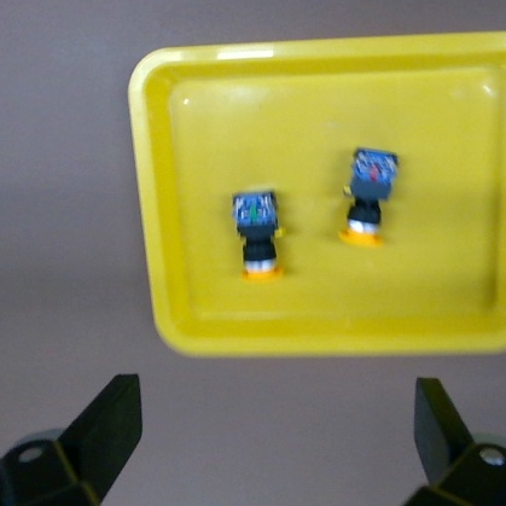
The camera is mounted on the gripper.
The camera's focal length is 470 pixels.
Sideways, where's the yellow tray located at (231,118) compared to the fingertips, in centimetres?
Approximately 5.8 cm left.
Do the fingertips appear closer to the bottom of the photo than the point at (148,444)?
No.
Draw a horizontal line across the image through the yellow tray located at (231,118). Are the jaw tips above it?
No.
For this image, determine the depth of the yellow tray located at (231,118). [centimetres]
That's 40.6 cm.
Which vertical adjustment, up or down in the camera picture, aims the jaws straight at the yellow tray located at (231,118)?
The gripper should go up.
